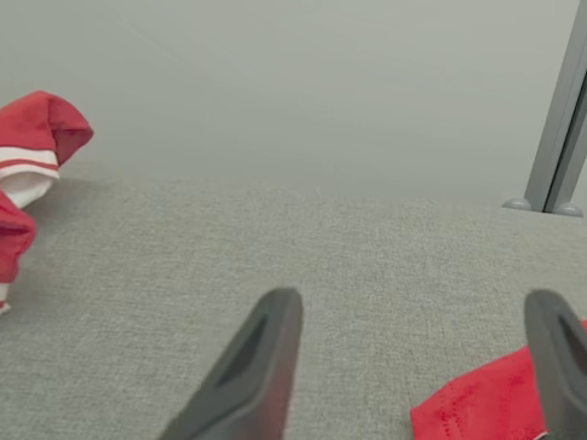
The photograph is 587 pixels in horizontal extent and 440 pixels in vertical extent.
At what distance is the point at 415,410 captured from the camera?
0.224 meters

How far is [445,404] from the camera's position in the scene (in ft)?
0.727

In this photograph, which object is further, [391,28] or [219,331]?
[391,28]

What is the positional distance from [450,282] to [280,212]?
13.0 cm

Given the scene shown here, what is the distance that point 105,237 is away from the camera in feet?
1.158

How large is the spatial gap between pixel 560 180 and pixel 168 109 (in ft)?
1.578

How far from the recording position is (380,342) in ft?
0.889

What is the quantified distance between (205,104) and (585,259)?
494mm

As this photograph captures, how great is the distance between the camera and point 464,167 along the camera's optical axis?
704 mm

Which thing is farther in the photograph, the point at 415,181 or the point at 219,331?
the point at 415,181

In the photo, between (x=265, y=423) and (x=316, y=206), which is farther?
(x=316, y=206)

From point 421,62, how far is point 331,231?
35.7 cm

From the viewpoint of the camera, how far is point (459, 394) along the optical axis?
223 millimetres

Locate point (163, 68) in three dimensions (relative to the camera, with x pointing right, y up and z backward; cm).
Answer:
(-13.8, 16.6, -71.5)

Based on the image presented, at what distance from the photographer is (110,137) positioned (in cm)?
76.9

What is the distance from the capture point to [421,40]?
0.646 metres

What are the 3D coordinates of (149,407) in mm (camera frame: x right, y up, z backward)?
(-54, -72, -238)

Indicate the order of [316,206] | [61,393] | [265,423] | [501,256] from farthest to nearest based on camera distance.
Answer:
[316,206]
[501,256]
[61,393]
[265,423]

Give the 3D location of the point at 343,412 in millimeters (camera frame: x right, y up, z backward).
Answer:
(19, -78, -234)

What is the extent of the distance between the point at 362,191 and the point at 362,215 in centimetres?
34.5

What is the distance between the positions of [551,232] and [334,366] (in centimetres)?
21.4

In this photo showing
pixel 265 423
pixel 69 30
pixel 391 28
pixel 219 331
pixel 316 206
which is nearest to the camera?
pixel 265 423

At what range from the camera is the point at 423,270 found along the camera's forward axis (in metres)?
0.331
